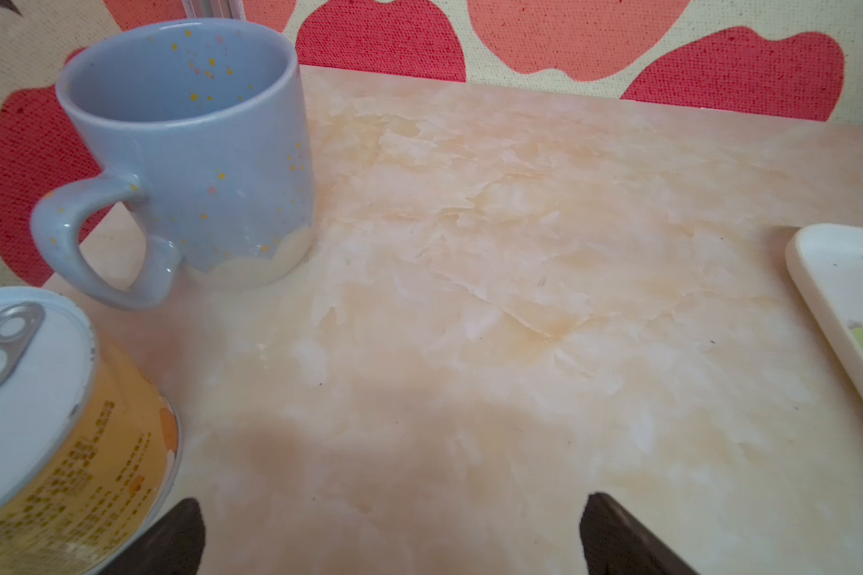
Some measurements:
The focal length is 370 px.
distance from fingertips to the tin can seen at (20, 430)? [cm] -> approximately 9.9 centimetres
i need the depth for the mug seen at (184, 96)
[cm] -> approximately 19.0 centimetres
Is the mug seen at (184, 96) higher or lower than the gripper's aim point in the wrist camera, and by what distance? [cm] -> up: 9.0 centimetres
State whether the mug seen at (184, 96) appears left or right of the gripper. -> left
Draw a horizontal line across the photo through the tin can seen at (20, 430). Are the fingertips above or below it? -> below
